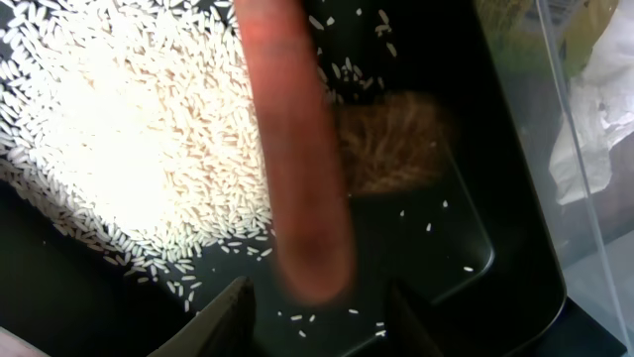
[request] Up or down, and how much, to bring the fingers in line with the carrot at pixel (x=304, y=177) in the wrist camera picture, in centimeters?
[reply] up: 1.3 cm
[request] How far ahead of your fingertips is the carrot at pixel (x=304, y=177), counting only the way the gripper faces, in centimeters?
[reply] around 5.2 cm
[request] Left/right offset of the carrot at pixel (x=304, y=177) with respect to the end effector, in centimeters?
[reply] left: 0.5 cm
